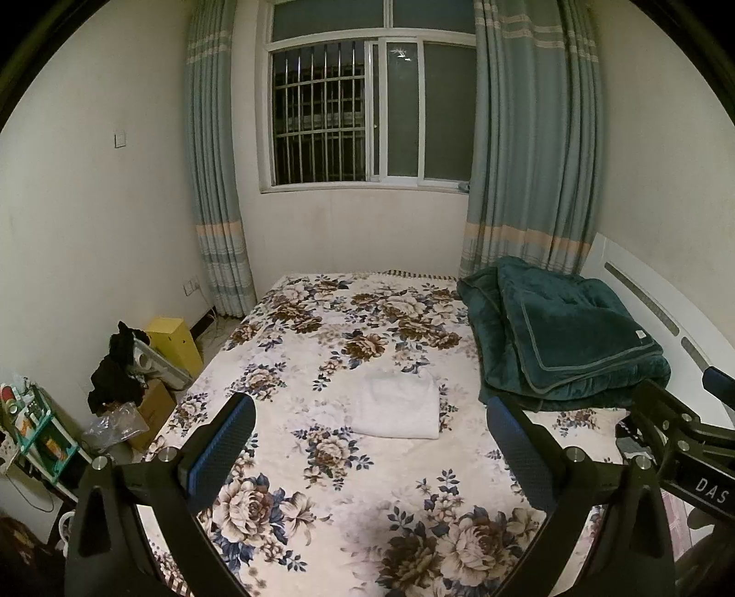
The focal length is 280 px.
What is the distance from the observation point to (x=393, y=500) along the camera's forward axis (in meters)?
0.590

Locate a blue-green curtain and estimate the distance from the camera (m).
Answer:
[528,152], 1.255 m

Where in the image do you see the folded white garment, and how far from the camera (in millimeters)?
(397, 406), 802 millimeters

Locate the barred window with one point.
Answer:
[367,109]

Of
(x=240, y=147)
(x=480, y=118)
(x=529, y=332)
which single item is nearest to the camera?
(x=529, y=332)

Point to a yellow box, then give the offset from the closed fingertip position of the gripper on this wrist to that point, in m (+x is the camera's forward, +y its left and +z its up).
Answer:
[177,342], offset (1.274, 1.179, -0.180)

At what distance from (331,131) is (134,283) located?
1.677m

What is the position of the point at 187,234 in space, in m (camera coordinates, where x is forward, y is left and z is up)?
(1.754, 1.393, 0.556)

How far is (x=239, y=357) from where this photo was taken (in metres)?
1.061

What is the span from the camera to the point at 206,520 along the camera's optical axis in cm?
47.6

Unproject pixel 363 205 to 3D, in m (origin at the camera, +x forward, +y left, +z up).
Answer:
(1.700, 0.049, 0.644)

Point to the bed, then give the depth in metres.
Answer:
(285,362), 1.031 metres

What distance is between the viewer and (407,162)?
5.320ft

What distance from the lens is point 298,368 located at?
1005 mm

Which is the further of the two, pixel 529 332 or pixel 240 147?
pixel 240 147

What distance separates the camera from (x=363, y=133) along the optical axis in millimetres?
1643

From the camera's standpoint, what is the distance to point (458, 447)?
725 millimetres

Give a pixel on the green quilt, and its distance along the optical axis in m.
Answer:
[562, 337], 0.745 m

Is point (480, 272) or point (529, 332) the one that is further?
point (480, 272)

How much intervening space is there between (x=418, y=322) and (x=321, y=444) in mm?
703

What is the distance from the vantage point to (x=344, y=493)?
604mm

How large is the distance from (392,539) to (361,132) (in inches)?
82.00

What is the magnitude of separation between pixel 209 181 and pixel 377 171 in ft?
3.795
